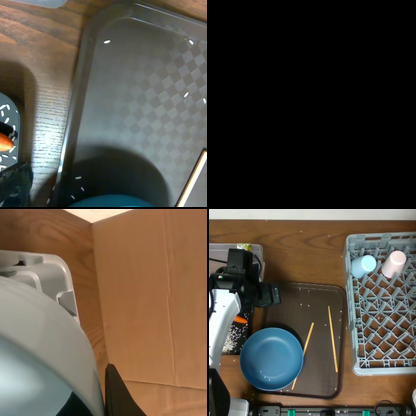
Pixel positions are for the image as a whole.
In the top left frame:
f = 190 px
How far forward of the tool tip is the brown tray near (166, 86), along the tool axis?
141 millimeters
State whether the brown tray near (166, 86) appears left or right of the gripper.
Right
